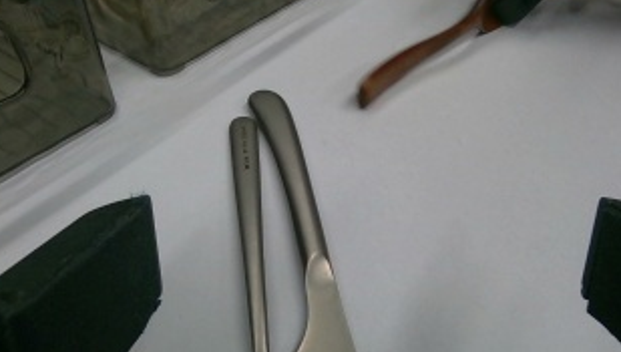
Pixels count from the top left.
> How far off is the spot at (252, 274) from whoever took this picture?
Approximately 15.6 centimeters.
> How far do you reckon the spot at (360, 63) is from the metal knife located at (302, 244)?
Approximately 14.0 centimeters.
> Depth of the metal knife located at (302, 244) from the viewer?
Approximately 17.0 centimeters.
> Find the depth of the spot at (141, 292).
Approximately 8.1 centimeters.
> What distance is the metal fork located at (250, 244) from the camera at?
Approximately 16.5 centimeters.
